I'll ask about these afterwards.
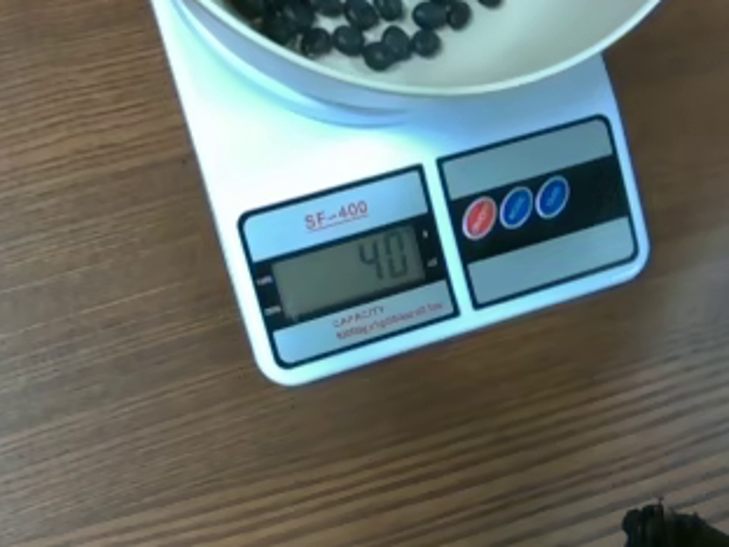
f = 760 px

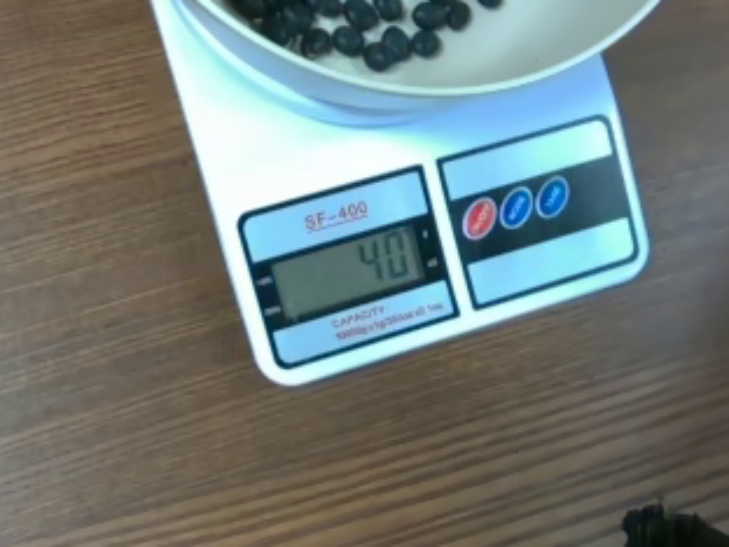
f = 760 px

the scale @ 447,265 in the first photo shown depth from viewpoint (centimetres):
27.1
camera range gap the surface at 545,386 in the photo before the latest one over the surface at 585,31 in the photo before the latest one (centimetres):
8.9
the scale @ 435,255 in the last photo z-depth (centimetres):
27.1
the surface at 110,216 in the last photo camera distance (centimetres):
26.6
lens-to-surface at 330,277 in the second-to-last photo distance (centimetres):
26.1
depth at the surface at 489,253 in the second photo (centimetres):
27.6
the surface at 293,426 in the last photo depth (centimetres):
27.5
